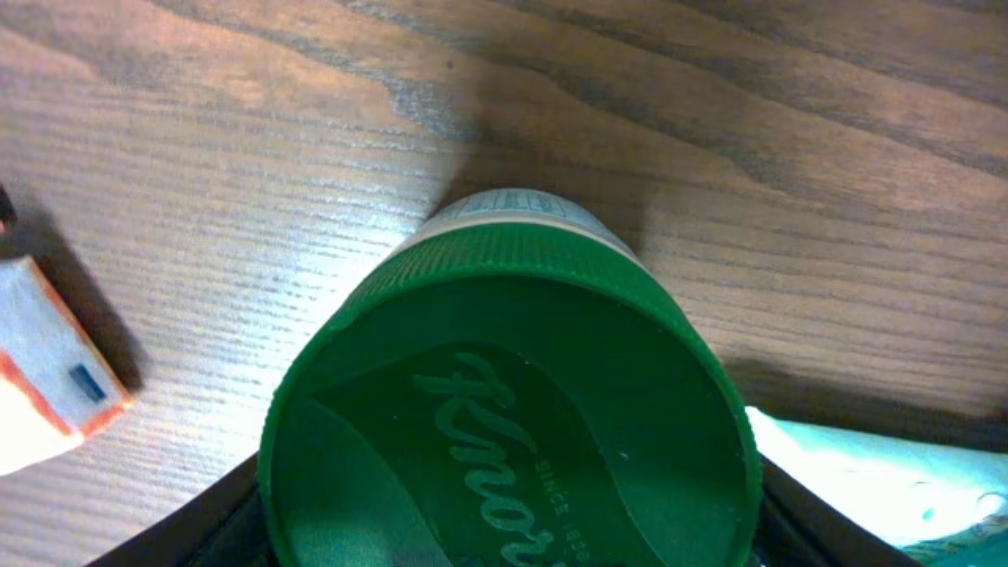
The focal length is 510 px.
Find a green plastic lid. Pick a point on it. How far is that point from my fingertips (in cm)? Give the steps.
Where the fingertips would meet: at (498, 468), depth ≈ 9.5 cm
Green plastic lid: at (509, 426), depth ≈ 6.4 cm
Forward = object depth − fingertip depth = 6.4 − 9.5 = -3.1 cm
Right of the fingertips ≈ 0.1 cm
Down from the fingertips ≈ -1.7 cm
Distance = √(forward² + right² + down²) = √((-3.1)² + 0.1² + (-1.7)²) = 3.5 cm
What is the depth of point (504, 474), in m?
0.066
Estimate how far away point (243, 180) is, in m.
0.141
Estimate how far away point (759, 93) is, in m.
0.131
